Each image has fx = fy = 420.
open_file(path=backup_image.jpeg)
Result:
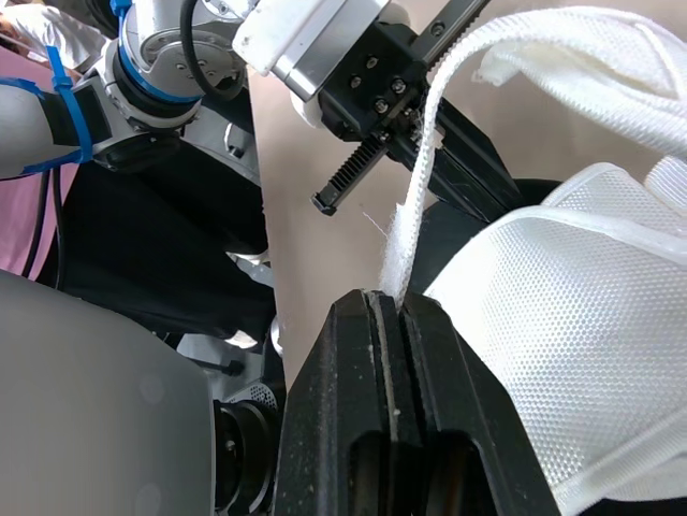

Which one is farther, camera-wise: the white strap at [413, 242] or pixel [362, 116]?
pixel [362, 116]
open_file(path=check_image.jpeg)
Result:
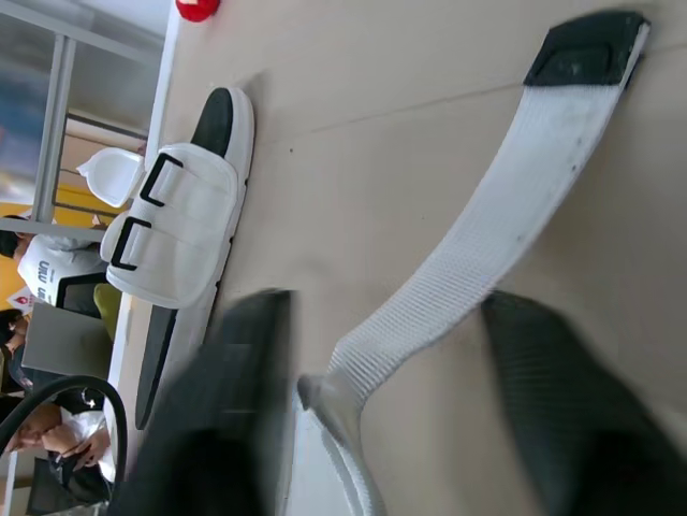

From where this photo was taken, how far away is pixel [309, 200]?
8.2 inches
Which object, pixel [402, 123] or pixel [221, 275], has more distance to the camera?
pixel [221, 275]
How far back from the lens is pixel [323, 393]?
3.6 inches
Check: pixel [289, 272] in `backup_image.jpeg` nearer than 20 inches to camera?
yes
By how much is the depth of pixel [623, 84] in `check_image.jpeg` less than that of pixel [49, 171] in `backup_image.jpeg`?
9.6 inches
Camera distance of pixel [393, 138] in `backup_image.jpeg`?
7.0 inches
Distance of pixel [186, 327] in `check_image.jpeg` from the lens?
11.3 inches
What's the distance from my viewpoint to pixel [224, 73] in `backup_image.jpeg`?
9.1 inches
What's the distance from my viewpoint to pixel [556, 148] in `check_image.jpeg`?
3.6 inches
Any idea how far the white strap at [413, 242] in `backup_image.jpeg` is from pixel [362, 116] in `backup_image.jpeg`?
3.7 inches
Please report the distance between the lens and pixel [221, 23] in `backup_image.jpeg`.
7.6 inches
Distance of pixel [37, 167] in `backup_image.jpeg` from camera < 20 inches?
yes
